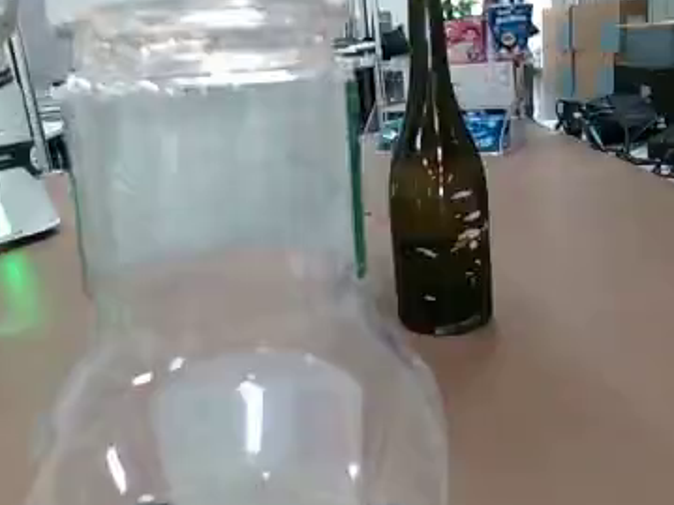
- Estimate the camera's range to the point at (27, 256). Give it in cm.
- 103.0 cm from the camera.
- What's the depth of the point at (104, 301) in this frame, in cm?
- It's about 11.3 cm away.
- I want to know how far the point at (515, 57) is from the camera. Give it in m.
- It's 1.436 m away.
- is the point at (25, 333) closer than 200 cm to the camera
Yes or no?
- yes
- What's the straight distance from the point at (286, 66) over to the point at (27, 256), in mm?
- Approximately 1020 mm.
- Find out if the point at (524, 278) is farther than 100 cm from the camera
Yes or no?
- no
